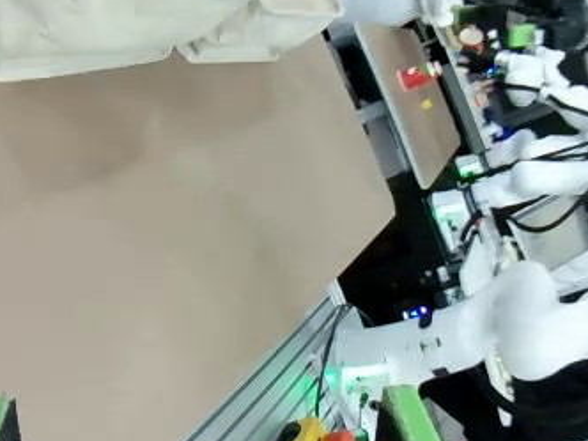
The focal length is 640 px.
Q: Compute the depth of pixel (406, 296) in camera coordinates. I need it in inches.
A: Around 95.9 in.
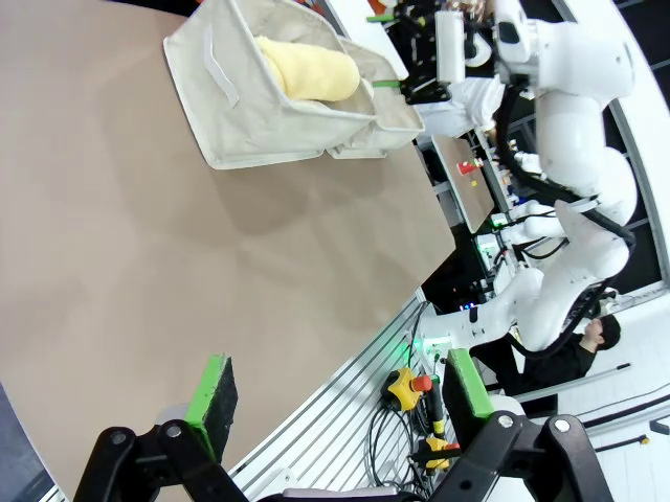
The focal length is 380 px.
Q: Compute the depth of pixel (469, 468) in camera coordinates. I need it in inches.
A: Around 3.0 in.
